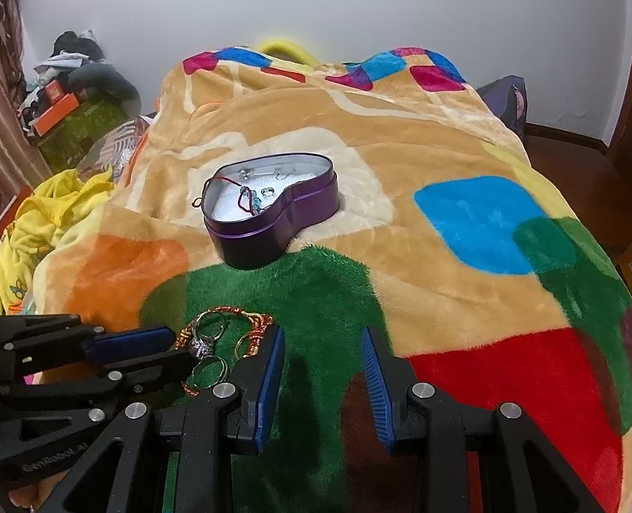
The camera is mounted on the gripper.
Operator: Tell me the distance from the camera to pixel (x=173, y=327). [centimetres] Round it. Answer in JSON.
Robot: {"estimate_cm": 16}
Operator: Tell me the distance from the camera to pixel (x=313, y=283). [centimetres] Round it. Answer in JSON.
Robot: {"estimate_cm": 16}
Operator: Tell me the distance from the camera to pixel (x=462, y=51). [centimetres] Round it. Answer in JSON.
Robot: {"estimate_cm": 105}
Operator: Tell me the distance from the camera to pixel (x=239, y=112). [centimetres] Round it. Answer in JSON.
Robot: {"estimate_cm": 33}
Operator: Tell me the distance from the camera to pixel (x=536, y=337). [centimetres] Round it. Answer in JSON.
Robot: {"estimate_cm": 11}
Operator: Tell me the distance from the camera to pixel (x=380, y=15). [centimetres] Round it. Answer in JSON.
Robot: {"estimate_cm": 99}
Operator: What's the camera depth reading for pixel (x=498, y=61)? [centimetres] Round it. Answer in JSON.
Robot: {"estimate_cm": 103}
